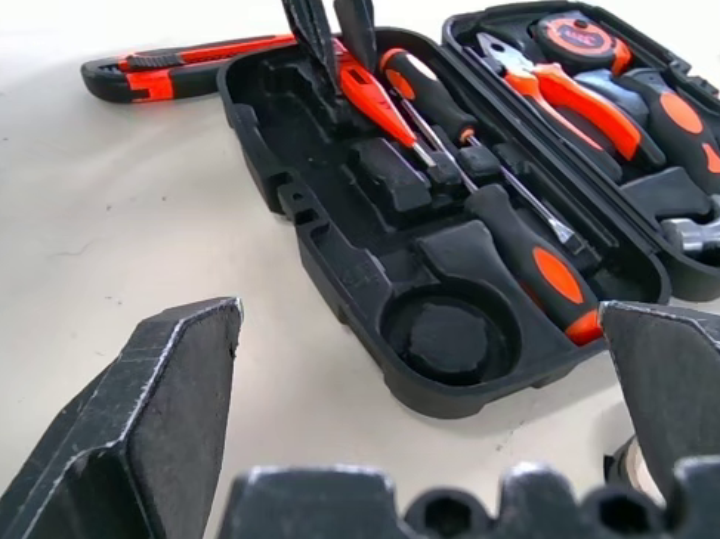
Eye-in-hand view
Of the two, the spot at (473,427) and the spot at (388,73), which one is farther back?
The spot at (388,73).

Tell me by how much the spot at (716,217) is farther from the camera than the spot at (448,285). In mm, please. No need to be exact.
43 millimeters.

The spot at (609,208) is less than 210 millimeters from camera, true?
Nope.

Next, the distance between the spot at (716,217) and the spot at (473,427). In mm, please. No need to be exact.
177 millimeters.

Distance between the spot at (388,73) and the spot at (371,170) please
In mm, please. No need to be exact.
88 millimeters.

The spot at (238,96) — depth? In mm, please. No need to be exact.
326 millimeters.

